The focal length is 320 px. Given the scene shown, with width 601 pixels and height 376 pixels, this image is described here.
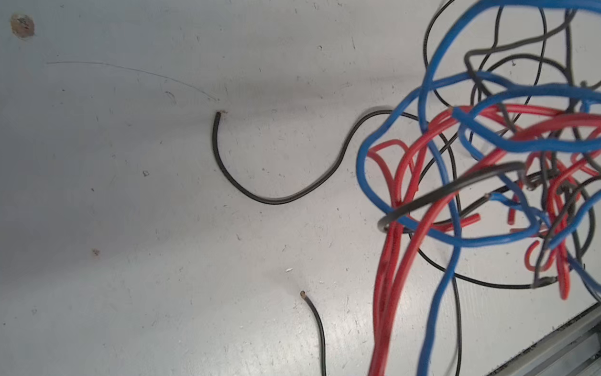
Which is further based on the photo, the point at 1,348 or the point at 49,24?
the point at 49,24

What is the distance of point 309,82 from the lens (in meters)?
0.262

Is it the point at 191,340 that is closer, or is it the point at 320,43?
the point at 191,340

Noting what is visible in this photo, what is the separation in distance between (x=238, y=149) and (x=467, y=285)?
0.237 metres

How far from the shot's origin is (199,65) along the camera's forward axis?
9.51 inches

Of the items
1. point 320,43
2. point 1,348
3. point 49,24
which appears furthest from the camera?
point 320,43

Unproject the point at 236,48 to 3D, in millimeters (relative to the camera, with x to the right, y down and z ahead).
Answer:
(-42, -93, 250)

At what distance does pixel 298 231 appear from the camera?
24.7 centimetres

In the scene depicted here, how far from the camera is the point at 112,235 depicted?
21.6 cm

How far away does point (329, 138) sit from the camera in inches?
10.30

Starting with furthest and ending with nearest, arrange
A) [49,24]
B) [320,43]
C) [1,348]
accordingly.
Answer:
[320,43], [49,24], [1,348]

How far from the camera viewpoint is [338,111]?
26.6cm

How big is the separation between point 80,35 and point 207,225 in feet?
0.417

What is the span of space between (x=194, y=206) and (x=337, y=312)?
127 millimetres

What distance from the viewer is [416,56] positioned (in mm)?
290

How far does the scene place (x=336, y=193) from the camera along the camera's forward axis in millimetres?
259

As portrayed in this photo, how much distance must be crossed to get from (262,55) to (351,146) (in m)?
0.092

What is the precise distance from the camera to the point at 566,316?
12.47 inches

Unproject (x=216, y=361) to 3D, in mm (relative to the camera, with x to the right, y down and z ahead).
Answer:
(-55, 110, 221)

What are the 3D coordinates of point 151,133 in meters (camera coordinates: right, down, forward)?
(-0.092, -0.031, 0.229)

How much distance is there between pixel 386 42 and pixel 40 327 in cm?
30.2

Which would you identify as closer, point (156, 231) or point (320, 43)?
point (156, 231)

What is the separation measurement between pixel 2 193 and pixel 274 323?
0.168 m
